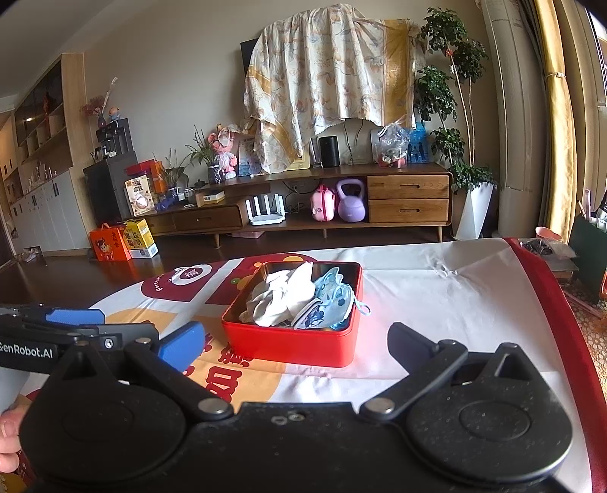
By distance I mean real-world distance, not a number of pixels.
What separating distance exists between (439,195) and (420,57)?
90.6 centimetres

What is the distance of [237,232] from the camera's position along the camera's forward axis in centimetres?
191.6

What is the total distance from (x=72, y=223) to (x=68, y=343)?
3.305 metres

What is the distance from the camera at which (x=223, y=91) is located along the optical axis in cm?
178.1

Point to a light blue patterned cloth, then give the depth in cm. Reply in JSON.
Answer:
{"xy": [334, 299], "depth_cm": 36.4}

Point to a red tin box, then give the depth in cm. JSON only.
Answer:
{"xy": [288, 341], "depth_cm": 34.8}

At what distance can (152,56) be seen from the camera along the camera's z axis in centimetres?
171.1

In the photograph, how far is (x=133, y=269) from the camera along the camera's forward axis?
193.9cm

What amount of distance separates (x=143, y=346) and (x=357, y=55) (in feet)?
6.166

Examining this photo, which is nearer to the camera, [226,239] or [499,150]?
[499,150]

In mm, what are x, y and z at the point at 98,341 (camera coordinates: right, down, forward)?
(-110, 46, 122)

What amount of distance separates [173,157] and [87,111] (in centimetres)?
120.1

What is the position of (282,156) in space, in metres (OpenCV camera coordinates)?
(-0.102, -0.695, 1.844)

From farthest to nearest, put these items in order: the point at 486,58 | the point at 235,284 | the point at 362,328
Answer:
the point at 486,58 > the point at 235,284 > the point at 362,328

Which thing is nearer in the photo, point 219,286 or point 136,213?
point 219,286

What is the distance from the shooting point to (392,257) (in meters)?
0.593

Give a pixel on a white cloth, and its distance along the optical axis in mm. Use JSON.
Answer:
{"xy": [282, 298], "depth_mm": 375}

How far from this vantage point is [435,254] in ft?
1.881

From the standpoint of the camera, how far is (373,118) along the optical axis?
60.86 inches

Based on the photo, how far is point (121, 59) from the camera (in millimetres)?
1743
